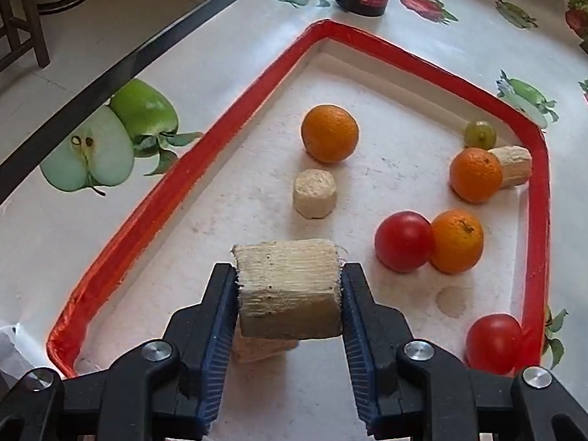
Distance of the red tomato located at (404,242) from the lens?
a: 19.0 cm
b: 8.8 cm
a
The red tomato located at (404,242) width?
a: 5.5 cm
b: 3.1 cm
b
